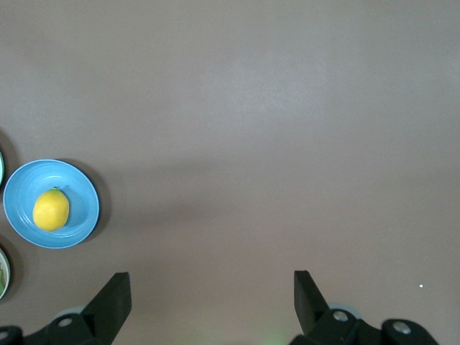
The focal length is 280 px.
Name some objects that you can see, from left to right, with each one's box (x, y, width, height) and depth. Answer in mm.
- blue plate: [4, 160, 95, 89]; 604 mm
- yellow lemon: [33, 187, 36, 44]; 562 mm

